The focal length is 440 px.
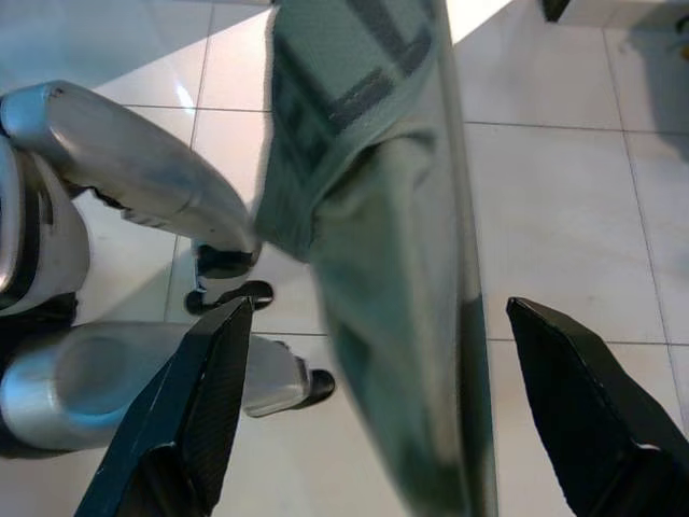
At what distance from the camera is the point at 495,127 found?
3.273 ft

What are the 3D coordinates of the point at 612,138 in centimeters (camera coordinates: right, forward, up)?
(61.4, 99.9, 25.1)

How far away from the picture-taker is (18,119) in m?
0.314

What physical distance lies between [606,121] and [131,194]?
1038 millimetres

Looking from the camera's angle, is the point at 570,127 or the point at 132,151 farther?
the point at 570,127

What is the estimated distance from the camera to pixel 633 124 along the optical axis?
1.011 meters

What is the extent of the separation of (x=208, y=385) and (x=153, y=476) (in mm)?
17

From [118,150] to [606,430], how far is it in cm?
39.5

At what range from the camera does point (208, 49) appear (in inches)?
42.55

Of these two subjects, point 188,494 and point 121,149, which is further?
point 121,149

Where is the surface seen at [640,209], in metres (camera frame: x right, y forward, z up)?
(0.647, 0.952, 0.084)

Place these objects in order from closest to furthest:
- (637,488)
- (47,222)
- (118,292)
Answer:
(637,488) < (47,222) < (118,292)

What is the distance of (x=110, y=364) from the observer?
0.311 m

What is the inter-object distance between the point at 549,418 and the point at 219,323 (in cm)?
7.3

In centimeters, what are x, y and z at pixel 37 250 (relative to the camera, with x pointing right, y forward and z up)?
(-19.7, 28.0, -0.2)

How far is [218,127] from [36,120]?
2.360 ft

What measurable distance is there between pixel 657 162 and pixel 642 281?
0.289 metres

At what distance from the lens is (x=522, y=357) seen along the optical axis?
10.2 centimetres

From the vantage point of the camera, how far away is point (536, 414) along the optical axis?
3.78 inches

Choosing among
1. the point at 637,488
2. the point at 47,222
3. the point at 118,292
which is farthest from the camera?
the point at 118,292

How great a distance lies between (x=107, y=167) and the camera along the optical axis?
1.193 feet

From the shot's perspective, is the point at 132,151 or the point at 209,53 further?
the point at 209,53

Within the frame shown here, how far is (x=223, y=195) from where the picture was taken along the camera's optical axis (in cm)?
50.9
